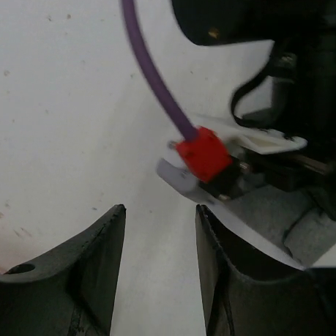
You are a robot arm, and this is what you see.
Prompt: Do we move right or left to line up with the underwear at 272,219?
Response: For the underwear at 272,219, it's right.

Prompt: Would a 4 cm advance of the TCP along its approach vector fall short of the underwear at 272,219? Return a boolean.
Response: true

